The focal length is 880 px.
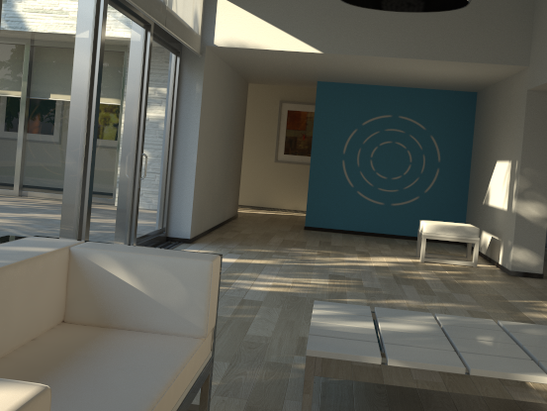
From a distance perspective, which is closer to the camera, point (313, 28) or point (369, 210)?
point (313, 28)

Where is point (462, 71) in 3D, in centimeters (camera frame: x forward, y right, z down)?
(1032, 218, -155)

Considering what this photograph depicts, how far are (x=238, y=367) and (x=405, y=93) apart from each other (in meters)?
9.11

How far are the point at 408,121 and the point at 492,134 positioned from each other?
180 cm

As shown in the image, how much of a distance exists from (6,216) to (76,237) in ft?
4.32

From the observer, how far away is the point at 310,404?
11.4 feet

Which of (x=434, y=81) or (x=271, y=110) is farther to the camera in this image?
(x=271, y=110)

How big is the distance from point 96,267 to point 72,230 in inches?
101

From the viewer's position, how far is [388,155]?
12.9 m

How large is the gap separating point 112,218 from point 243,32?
3374mm

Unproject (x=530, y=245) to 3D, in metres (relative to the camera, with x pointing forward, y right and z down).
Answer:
(9.46, 2.68, 0.41)

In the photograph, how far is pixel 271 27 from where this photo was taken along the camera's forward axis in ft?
31.3

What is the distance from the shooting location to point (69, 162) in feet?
17.8

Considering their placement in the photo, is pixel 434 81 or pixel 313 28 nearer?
pixel 313 28

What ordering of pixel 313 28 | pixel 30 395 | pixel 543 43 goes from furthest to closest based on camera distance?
pixel 313 28
pixel 543 43
pixel 30 395

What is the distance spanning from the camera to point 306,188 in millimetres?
16877

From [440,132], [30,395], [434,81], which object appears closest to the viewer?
[30,395]

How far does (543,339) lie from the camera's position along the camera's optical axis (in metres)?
4.20

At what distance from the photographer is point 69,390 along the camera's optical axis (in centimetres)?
234

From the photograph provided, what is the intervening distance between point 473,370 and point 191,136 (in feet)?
21.6

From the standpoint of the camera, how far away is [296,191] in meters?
16.9

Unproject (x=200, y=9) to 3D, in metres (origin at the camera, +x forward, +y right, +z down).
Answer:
(9.34, -0.79, -2.11)

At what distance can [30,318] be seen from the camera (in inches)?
111
